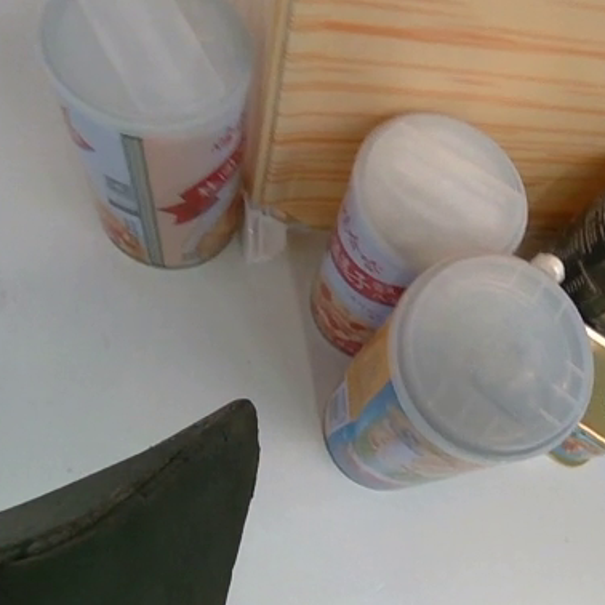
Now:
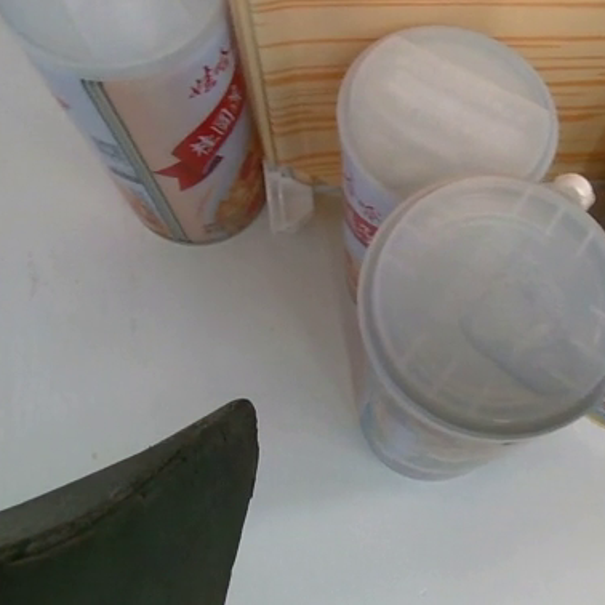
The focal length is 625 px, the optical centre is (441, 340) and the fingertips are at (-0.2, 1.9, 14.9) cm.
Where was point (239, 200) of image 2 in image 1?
[218, 232]
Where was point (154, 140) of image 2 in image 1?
[168, 184]
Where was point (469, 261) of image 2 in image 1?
[477, 321]
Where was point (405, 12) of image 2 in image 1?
[407, 100]
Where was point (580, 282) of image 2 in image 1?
[556, 340]
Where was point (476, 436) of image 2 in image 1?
[475, 458]
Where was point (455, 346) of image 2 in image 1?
[465, 387]
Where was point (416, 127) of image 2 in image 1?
[420, 201]
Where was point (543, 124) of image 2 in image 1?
[517, 204]
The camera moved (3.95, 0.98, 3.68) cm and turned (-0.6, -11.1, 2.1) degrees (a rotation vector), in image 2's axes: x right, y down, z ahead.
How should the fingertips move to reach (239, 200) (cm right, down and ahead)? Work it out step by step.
In image 1: (218, 232)
Lens distortion: small
Without the rotation = (218, 232) rotated by (0.6, 11.1, -2.1) degrees = (343, 236)
Parallax in x = 343 − 239 = 104 px
Pixels from centre = 343 − 441 = -98 px
Depth = (focal length × move right − pixels from centre × move ahead) / parallax = (625 × 3.95 − (-98) × 3.68) / 104 = (2468.75 − (-360.64)) / 104 = 2829.39 / 104 = 27.2 cm
Right of the camera = (x − centre x) × depth / focal length = (239 − 441) × 27.2 / 625 = -8.8 cm
Down from the camera = (y − centre y) × depth / focal length = (200 − 340) × 27.2 / 625 = -6.1 cm
Offset = (right, down, depth) − fingertips = (-8.8, -6.1, 27.2) − (-0.2, 1.9, 14.9) = (-8.6, -8.0, 12.3) cm
Is that point where the fingertips would close? no
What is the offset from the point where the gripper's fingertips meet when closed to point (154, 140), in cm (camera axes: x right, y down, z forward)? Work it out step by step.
In image 1: (168, 184)
Lens distortion: small
Without the rotation = (168, 184) rotated by (0.6, 11.1, -2.1) degrees = (297, 194)
Parallax in x = 297 − 154 = 143 px
Pixels from centre = 297 − 441 = -144 px
Depth = (focal length × move right − pixels from centre × move ahead) / parallax = (625 × 3.95 − (-144) × 3.68) / 143 = (2468.75 − (-529.92)) / 143 = 2998.67 / 143 = 21.0 cm
Right of the camera ≈ -9.8 cm
Down from the camera ≈ -6.8 cm
Offset = (right, down, depth) − fingertips = (-9.8, -6.8, 21.0) − (-0.2, 1.9, 14.9) = (-9.6, -8.7, 6.1) cm
Is that point where the fingertips would close? no
